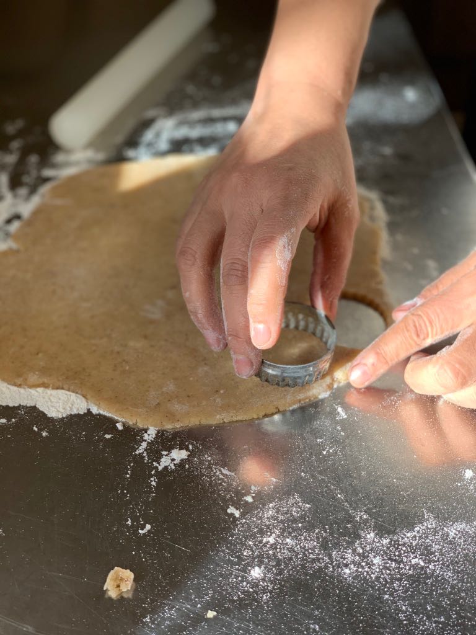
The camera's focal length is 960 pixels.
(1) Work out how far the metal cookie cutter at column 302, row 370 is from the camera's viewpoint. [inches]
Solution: Relative to the camera, the metal cookie cutter at column 302, row 370 sits at a depth of 23.2 inches.
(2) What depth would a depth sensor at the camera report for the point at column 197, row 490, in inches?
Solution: The camera's distance to the point at column 197, row 490 comes out to 21.7 inches.
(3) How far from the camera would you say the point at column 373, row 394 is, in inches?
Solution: The distance between the lens and the point at column 373, row 394 is 23.7 inches.
